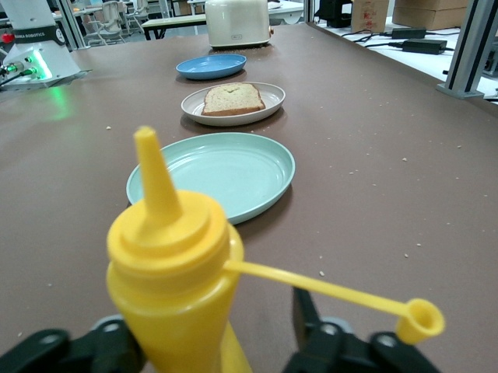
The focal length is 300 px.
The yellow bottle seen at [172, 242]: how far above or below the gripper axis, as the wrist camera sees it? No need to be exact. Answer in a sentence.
The yellow bottle seen at [172, 242] is 5 centimetres up.
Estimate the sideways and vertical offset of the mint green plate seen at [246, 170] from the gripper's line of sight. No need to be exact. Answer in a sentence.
Shift 1 centimetre to the right and 6 centimetres up.
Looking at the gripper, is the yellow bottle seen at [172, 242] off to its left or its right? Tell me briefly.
Confirmed: left.
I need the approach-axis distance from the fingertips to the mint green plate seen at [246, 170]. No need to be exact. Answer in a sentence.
I'd say 23 centimetres.
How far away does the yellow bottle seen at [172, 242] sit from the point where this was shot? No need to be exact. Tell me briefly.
Roughly 8 centimetres from the viewpoint.
